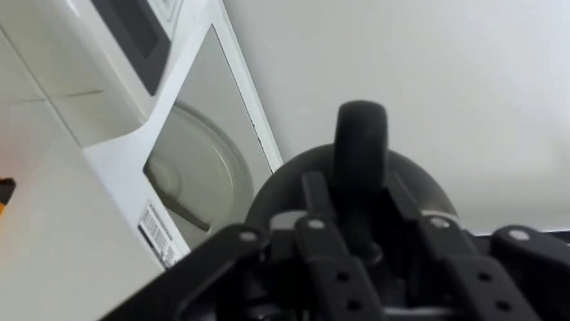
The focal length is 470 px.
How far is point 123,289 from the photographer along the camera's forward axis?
27.8 centimetres

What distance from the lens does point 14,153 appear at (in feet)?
0.711

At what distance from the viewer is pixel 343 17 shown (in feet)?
1.565

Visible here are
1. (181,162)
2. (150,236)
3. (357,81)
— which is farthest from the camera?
(181,162)

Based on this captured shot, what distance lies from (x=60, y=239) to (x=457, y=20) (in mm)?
404

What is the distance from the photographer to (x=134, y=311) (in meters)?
0.092

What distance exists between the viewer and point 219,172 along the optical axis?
56.3 centimetres

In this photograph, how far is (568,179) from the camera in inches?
22.80

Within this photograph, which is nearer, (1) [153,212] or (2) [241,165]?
(1) [153,212]

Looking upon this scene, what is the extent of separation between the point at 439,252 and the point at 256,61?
0.429m

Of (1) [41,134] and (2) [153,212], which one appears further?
(2) [153,212]

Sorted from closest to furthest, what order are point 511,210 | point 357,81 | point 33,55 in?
1. point 33,55
2. point 357,81
3. point 511,210

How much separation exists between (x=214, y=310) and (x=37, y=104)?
0.147 metres

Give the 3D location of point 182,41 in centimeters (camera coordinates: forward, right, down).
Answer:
(26.9, -5.9, -6.9)

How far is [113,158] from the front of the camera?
0.779 ft

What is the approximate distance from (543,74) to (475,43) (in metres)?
0.081

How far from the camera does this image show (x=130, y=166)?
9.95 inches

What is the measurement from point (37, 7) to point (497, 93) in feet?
1.532

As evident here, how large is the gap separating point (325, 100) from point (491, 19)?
0.182 meters

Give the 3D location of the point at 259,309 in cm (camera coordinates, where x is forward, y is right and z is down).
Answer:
(12.2, -0.7, 3.8)

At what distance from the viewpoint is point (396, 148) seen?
0.571 metres

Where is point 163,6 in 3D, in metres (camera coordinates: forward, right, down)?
(0.254, -0.066, -0.084)

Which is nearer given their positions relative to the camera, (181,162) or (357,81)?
(357,81)
